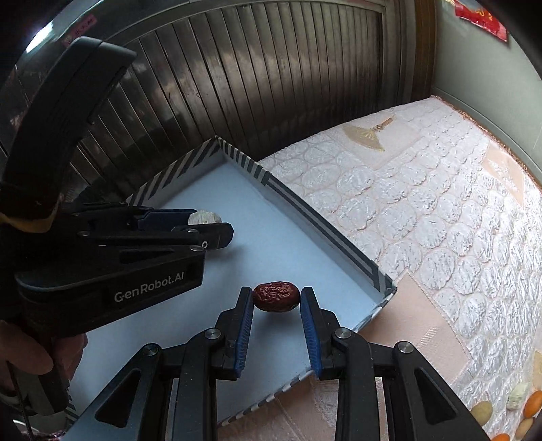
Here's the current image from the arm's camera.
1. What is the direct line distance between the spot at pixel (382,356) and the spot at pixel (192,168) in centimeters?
23.7
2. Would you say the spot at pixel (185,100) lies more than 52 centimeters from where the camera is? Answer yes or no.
No
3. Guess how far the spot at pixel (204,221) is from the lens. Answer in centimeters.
16.0
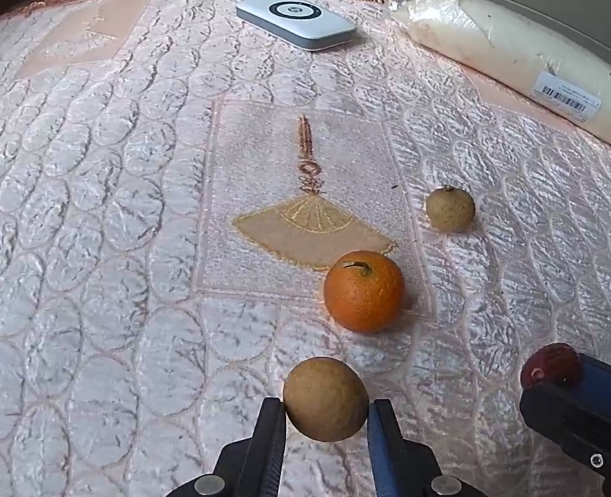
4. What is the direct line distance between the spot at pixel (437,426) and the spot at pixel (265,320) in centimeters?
8.3
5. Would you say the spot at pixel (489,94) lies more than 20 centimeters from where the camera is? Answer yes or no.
Yes
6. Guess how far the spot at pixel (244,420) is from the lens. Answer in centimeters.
13.6
